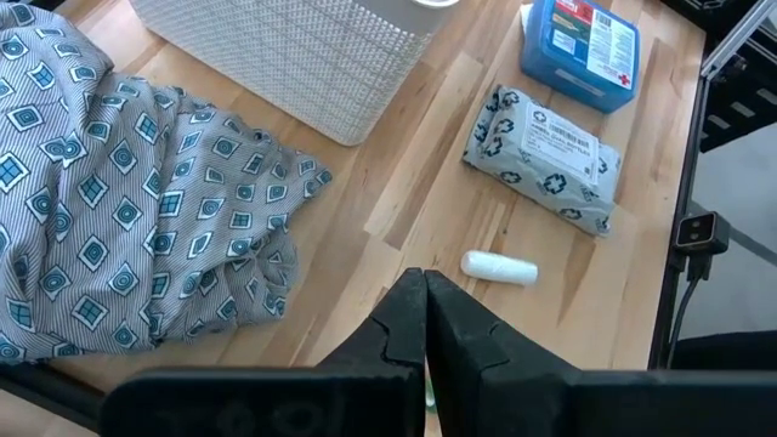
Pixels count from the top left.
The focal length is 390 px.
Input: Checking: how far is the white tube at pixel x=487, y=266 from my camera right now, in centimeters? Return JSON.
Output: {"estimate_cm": 39.8}
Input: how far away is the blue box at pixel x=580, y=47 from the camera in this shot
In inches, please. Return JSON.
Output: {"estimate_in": 19.9}
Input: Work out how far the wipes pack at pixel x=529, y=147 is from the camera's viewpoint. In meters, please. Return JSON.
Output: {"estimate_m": 0.427}
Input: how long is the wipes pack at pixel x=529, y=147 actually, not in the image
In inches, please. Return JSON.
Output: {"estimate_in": 7.0}
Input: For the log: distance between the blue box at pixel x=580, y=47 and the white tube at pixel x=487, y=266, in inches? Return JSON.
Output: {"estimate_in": 12.9}
